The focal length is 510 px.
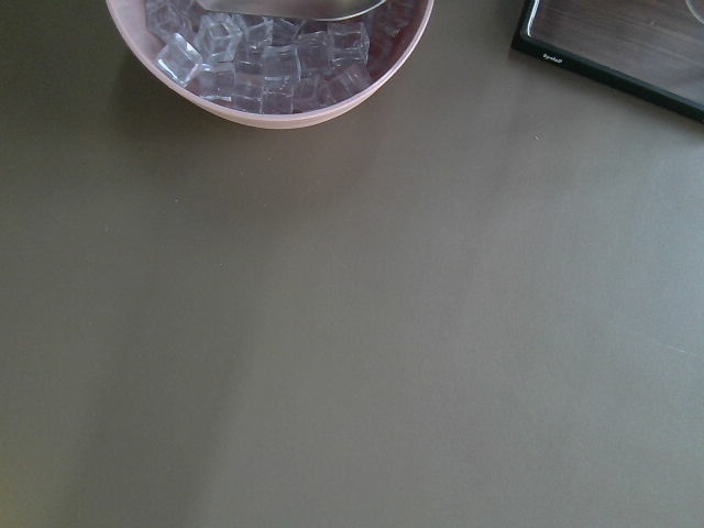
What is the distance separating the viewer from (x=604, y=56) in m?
0.409

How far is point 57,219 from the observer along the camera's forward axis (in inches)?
14.43

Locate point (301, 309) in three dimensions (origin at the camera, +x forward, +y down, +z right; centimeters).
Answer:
(37.7, 3.5, -3.8)

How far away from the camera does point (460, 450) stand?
0.380 meters

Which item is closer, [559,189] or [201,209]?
[201,209]

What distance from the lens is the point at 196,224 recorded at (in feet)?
1.231

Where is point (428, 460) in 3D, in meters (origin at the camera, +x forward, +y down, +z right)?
(0.377, 0.147, 0.056)

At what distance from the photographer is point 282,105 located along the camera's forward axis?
33.3cm

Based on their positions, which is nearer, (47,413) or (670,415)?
(47,413)

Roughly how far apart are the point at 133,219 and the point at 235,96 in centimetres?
12.1

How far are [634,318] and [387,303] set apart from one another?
19.6 centimetres

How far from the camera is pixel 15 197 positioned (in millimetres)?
365

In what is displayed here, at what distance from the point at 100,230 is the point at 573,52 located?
0.390m

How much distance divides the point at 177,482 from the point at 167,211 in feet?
0.637

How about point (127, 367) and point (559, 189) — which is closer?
point (127, 367)

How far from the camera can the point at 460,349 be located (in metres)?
0.386

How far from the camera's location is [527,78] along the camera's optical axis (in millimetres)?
407

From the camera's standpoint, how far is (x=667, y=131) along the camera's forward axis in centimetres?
41.4

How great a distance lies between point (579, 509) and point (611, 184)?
254 mm

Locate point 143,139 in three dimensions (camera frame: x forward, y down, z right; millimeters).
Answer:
(376, -91, -155)

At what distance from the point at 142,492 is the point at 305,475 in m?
0.114
